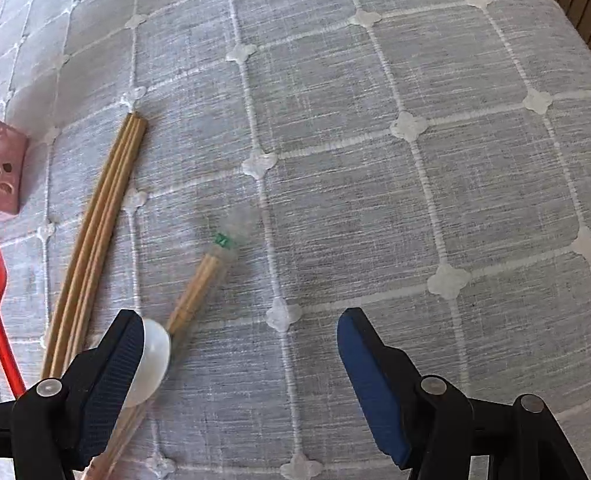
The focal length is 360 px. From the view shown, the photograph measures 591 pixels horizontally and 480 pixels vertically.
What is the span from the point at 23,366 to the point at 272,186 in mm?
196

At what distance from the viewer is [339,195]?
0.510 feet

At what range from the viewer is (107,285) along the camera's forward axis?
172 mm

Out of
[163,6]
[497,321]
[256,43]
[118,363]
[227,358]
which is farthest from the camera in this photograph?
[163,6]

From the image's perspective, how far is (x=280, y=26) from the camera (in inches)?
7.01

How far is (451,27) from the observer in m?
0.156

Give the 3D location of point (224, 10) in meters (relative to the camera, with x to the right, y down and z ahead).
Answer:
(-0.039, -0.142, 0.189)

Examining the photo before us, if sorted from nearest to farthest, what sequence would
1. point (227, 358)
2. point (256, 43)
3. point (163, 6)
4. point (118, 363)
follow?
point (118, 363) < point (227, 358) < point (256, 43) < point (163, 6)

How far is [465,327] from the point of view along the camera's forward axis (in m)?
0.133

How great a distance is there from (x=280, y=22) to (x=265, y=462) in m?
0.224

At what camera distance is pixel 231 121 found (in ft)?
0.570

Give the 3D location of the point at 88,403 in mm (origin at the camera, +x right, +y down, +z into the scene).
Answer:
(-46, 39, 68)

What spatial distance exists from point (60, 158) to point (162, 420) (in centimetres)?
17.4

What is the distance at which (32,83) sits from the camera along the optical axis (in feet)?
0.720

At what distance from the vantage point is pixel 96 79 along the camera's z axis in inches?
7.95

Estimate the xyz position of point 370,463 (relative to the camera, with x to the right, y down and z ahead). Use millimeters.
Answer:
(34, 93, 129)

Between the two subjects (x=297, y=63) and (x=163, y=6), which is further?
(x=163, y=6)

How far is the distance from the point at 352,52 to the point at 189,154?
0.099 meters

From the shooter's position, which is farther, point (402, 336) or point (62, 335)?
point (62, 335)

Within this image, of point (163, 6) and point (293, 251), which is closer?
point (293, 251)

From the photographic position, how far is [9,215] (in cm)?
19.2

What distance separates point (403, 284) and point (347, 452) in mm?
73

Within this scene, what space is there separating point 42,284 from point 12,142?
11.1cm
